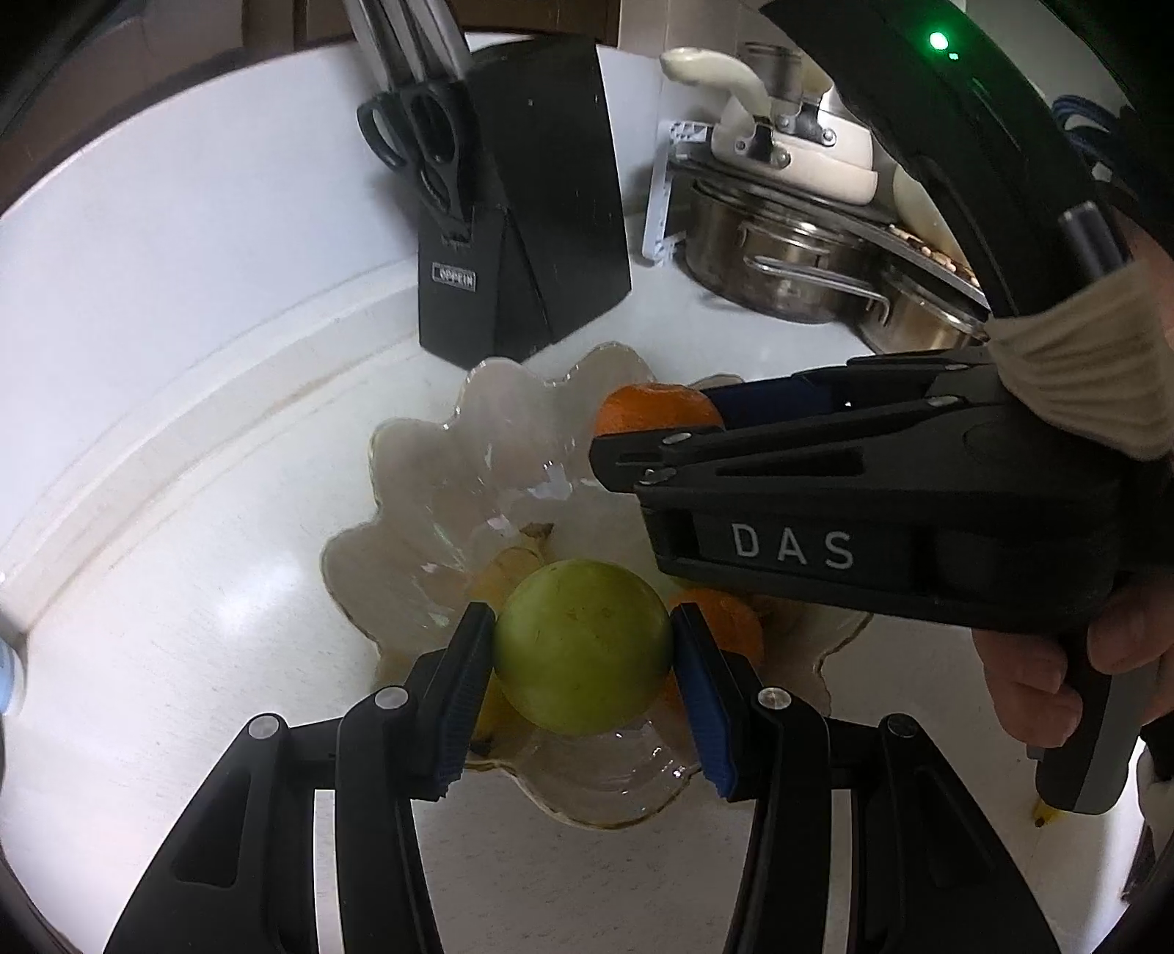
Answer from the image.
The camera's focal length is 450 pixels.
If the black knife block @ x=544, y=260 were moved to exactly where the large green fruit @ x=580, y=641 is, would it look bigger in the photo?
Yes

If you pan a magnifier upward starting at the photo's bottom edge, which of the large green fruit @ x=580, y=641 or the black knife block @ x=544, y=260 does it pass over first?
The large green fruit

